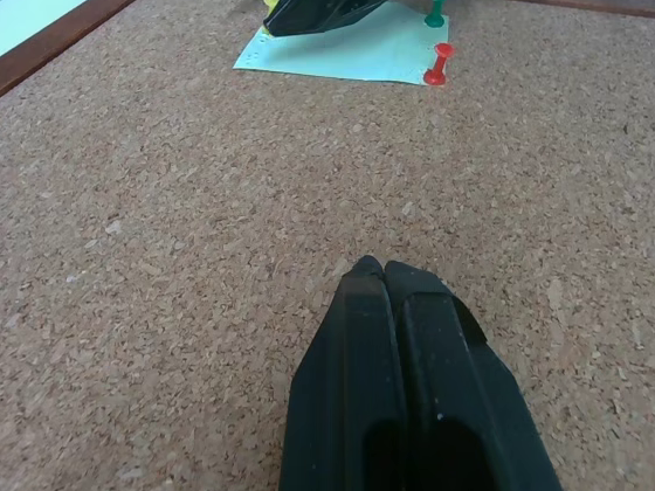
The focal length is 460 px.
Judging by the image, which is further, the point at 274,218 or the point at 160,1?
the point at 160,1

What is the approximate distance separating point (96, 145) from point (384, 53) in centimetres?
10.3

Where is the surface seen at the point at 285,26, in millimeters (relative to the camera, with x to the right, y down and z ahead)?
(-14, -76, 157)

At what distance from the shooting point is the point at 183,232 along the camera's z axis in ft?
0.392

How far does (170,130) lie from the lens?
0.146m

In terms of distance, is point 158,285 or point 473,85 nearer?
point 158,285

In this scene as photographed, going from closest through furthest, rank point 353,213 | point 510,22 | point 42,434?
point 42,434 < point 353,213 < point 510,22

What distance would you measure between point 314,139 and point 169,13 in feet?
0.359

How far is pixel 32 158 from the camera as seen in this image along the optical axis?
0.142m

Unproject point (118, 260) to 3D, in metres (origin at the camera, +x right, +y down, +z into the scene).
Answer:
(-0.052, 0.004, 0.115)

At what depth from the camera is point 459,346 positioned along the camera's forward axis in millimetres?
66

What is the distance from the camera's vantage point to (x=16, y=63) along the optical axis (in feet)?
0.573

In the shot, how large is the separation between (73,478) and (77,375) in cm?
2.0

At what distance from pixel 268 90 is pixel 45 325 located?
98 millimetres

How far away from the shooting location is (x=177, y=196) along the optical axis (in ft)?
0.419

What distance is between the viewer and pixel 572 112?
0.140 metres

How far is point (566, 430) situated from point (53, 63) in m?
0.204

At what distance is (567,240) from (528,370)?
0.037 meters

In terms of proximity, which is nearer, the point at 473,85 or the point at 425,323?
the point at 425,323

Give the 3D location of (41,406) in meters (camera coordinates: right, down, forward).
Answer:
(-0.057, 0.032, 0.094)

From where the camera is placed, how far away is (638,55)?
0.516ft

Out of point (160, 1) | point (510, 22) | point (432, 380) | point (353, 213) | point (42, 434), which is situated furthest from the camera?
point (160, 1)

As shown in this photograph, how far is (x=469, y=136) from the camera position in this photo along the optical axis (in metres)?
0.136
